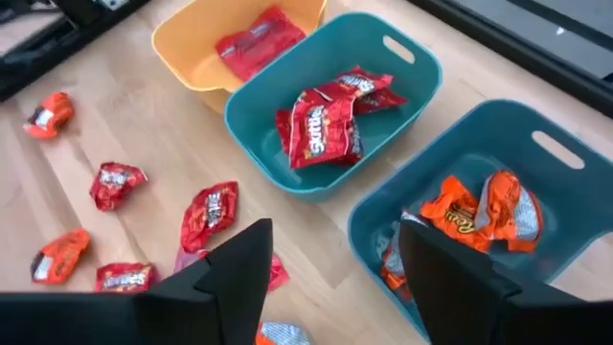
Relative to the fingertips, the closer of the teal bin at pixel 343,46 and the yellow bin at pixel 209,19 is the teal bin.
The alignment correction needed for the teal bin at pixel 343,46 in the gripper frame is 3.2 cm right and 6.8 cm up.
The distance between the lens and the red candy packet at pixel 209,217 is 34.7 cm.
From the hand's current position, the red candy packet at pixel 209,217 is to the left.
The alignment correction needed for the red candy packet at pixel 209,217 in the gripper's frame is 12.1 cm left and 11.2 cm down.
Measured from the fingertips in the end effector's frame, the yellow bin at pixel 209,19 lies 14.6 cm left, 10.5 cm up and 37.2 cm forward.
